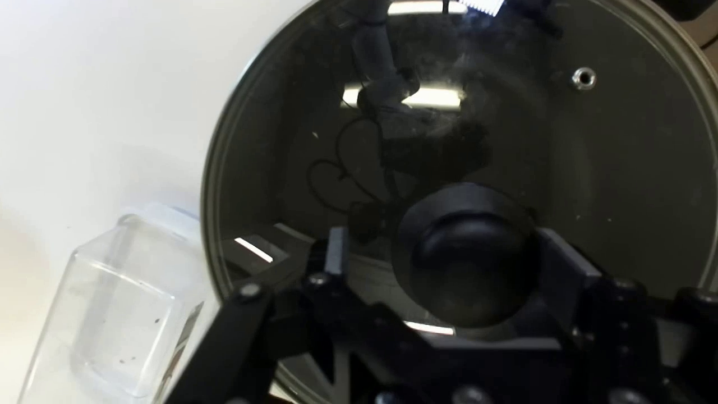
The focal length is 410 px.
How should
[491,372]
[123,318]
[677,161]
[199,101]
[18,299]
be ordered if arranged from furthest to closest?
[18,299] → [199,101] → [123,318] → [677,161] → [491,372]

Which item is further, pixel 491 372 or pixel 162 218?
pixel 162 218

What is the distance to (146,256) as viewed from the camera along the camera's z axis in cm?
30.9

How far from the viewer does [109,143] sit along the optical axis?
326 mm

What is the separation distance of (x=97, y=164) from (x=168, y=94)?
0.272ft

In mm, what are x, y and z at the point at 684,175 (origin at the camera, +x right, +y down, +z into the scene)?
(157, -13, 198)

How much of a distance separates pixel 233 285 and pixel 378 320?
14.1 cm

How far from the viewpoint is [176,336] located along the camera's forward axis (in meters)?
0.274

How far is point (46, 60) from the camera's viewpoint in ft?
1.040

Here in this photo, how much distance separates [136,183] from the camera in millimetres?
330

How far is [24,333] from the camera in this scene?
365mm

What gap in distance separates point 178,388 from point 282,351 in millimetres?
36

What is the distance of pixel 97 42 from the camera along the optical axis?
31.1cm

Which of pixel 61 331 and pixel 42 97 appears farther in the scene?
pixel 42 97

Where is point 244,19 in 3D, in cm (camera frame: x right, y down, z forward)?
(-8.3, -13.3, 30.0)

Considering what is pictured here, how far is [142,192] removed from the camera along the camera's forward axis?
33.1cm

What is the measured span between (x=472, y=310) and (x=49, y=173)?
0.350m
